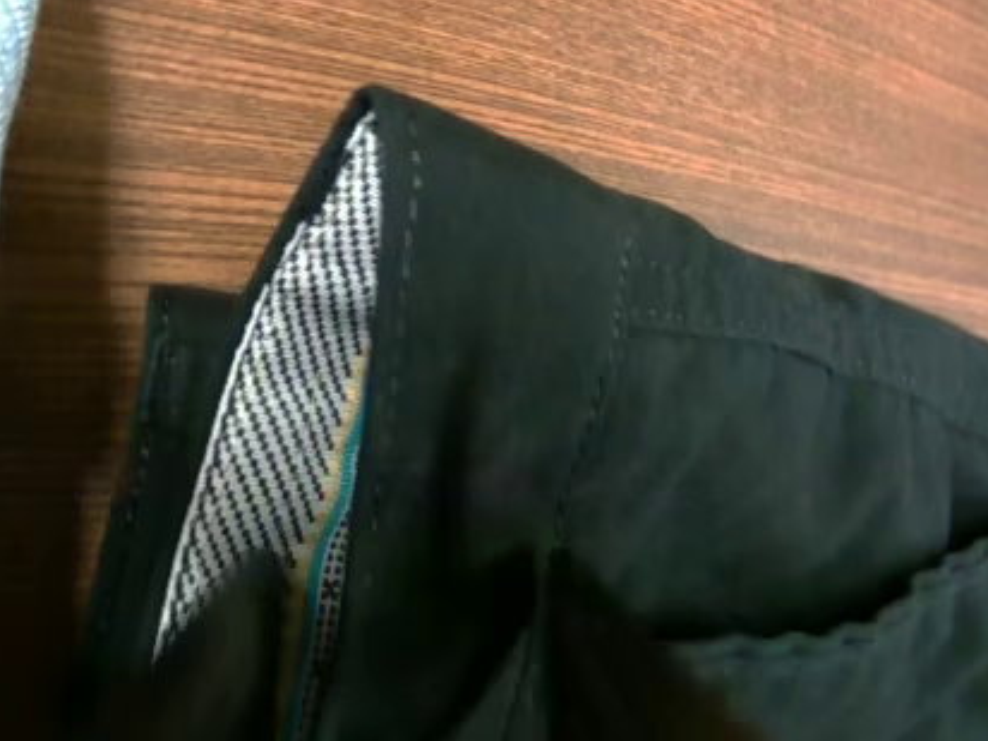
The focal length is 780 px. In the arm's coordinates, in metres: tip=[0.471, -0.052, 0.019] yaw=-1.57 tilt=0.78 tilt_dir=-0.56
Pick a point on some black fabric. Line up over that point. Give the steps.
Black fabric: pixel (862, 502)
Spot straight below the gripper: (395, 582)
Offset right in the image ≈ 0.130 m
Offset up in the image ≈ 0.006 m
Image right, in the arm's axes = (cos(yaw), sin(yaw)) = (cos(-1.57), sin(-1.57)) = (0.001, -1.000)
Image up, in the arm's axes = (-sin(yaw), cos(yaw)) = (1.000, 0.001)
Move = offset right × image right + offset up × image up = 0.130 × (0.001, -1.000) + 0.006 × (1.000, 0.001) = (0.006, -0.130) m
Target = tip + move = (0.471, -0.052) + (0.006, -0.130) = (0.477, -0.182) m
Distance to move = √(0.006² + (-0.130)²) = 0.130 m
Lined up already (within 0.02 m)? 0.130 ≥ 0.02, so no
